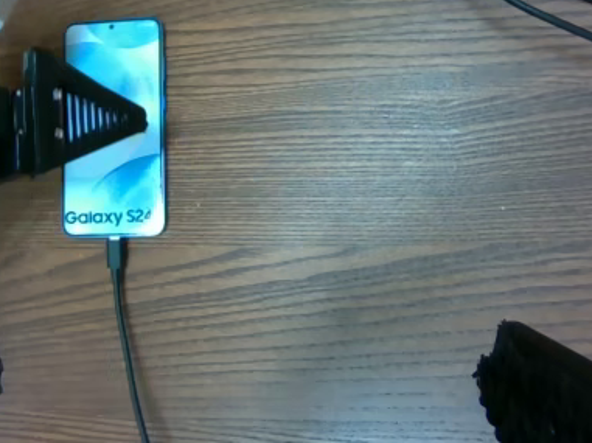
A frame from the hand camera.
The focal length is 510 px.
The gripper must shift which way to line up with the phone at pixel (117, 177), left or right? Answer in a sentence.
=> The side of the gripper that the phone at pixel (117, 177) is on is the left.
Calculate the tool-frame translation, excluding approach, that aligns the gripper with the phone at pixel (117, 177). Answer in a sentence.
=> The sideways and vertical offset from the gripper's axis to the phone at pixel (117, 177) is 9.7 cm left and 9.1 cm down.
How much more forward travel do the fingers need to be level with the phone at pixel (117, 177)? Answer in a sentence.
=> Counting only the direction the gripper points, the phone at pixel (117, 177) is ahead of the jaw tips by 25.4 cm.
